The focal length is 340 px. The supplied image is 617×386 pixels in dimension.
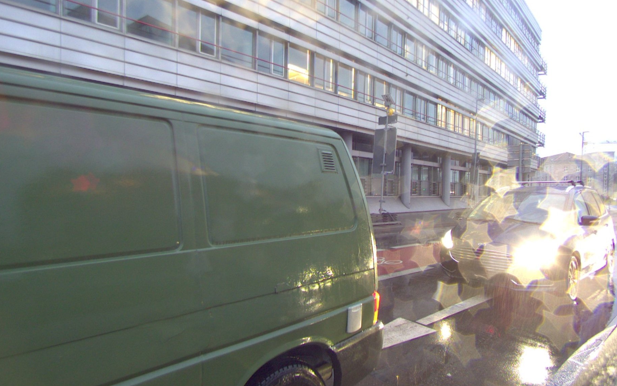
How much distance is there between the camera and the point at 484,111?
93.7 ft

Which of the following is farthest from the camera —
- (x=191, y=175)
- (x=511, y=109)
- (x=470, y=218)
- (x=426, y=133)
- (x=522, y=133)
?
(x=522, y=133)

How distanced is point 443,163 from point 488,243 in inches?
880

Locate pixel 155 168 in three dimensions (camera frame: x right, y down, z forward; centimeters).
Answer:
(-56, -8, 122)

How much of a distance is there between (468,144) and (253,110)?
91.0 feet

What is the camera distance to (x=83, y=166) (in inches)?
46.3

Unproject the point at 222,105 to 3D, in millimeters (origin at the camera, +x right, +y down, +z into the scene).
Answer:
(-407, -400, 1604)

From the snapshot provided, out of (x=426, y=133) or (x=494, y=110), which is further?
(x=494, y=110)

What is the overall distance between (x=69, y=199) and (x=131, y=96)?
1.52 feet

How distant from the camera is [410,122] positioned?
65.9ft

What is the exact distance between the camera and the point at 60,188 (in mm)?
1012

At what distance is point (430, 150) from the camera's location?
24.7 metres

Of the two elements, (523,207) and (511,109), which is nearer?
(523,207)

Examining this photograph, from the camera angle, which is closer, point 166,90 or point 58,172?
point 58,172

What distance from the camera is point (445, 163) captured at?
83.8ft

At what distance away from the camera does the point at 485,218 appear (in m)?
5.68

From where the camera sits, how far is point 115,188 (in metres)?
1.23

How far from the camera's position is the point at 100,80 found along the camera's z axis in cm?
130

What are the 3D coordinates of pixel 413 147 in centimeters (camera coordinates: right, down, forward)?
(711, -299, 2288)

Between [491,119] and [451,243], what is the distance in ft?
96.2

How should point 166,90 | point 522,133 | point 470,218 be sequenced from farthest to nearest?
point 522,133, point 470,218, point 166,90

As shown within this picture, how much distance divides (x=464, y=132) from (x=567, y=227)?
22.6m

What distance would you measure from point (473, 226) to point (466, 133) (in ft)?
74.7
